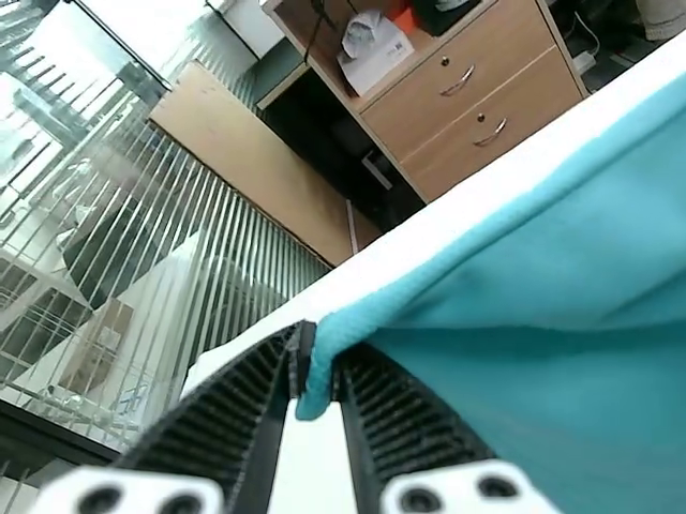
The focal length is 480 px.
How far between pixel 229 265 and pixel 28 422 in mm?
618

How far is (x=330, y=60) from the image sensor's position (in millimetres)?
1542

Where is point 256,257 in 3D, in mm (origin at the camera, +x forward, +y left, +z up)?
(1249, 223, 1)

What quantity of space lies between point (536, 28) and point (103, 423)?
1.35m

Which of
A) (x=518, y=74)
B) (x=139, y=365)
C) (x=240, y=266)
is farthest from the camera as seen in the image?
(x=518, y=74)

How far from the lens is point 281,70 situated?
1783 millimetres

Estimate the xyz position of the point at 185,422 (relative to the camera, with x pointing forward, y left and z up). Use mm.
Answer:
(89, 29, -30)

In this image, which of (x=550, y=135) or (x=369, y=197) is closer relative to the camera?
(x=550, y=135)

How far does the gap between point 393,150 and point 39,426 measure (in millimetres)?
1226

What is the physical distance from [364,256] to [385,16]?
109.2 centimetres

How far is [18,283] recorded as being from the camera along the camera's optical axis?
698 mm

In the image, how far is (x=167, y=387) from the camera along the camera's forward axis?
812 mm

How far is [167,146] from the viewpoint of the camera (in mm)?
1197

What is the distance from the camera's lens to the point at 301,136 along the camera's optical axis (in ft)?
6.23

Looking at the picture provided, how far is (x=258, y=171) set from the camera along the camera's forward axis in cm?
144.9

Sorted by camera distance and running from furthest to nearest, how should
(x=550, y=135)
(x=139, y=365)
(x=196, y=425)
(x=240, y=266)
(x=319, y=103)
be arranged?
(x=319, y=103) > (x=240, y=266) > (x=139, y=365) > (x=550, y=135) > (x=196, y=425)

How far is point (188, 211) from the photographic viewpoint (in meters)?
1.12

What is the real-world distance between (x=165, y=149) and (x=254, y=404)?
1.19 meters

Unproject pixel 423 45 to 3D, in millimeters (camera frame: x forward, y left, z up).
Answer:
(1373, -229, 600)

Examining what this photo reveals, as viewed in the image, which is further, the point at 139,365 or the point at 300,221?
the point at 300,221

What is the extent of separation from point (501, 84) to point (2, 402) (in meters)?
1.36

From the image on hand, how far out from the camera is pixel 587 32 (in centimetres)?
176.3

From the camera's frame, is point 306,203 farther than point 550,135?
Yes
